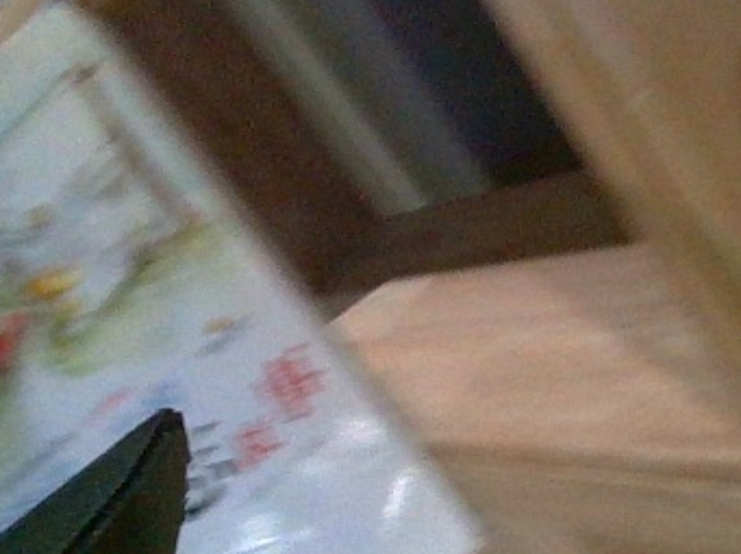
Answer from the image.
[request] How far apart sideways are the gripper tips and the paperback at pixel (x=153, y=372), and in what direction? Roughly is fine.
[reply] Left 9 centimeters.
[request] What's the remaining forward stroke to the paperback at pixel (x=153, y=372)? Roughly is fine.
[reply] Roughly 10 centimeters.
